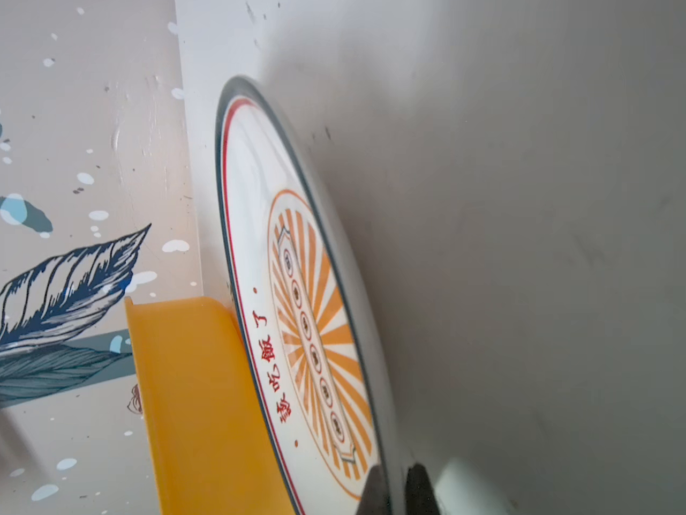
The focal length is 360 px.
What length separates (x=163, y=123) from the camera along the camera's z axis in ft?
1.269

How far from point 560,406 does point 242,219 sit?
16.2 centimetres

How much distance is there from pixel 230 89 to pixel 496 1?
10.9 cm

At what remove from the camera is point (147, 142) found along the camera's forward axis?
392 mm

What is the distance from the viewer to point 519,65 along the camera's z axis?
0.199 feet

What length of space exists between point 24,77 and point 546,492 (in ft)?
1.413

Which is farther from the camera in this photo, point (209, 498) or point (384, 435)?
point (209, 498)

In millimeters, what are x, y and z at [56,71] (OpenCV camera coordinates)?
(-226, -140, 338)

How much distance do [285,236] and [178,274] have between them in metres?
0.382

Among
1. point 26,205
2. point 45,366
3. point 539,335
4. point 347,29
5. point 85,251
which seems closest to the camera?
point 539,335

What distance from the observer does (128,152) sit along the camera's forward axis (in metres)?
0.391

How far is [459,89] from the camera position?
0.073 metres

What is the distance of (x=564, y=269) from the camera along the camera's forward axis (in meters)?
0.058

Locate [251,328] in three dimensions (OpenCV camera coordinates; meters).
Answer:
(-0.050, 0.039, 0.217)

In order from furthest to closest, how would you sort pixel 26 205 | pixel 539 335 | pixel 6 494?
pixel 6 494
pixel 26 205
pixel 539 335

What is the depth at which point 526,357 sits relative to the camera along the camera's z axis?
68 millimetres

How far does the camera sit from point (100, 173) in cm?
39.4

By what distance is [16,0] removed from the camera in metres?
0.308

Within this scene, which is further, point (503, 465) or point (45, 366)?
point (45, 366)

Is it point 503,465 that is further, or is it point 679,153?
point 503,465

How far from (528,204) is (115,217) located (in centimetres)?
44.9

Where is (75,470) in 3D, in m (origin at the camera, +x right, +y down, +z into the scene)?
(-0.404, 0.309, 0.611)

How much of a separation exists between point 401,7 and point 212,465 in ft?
0.787
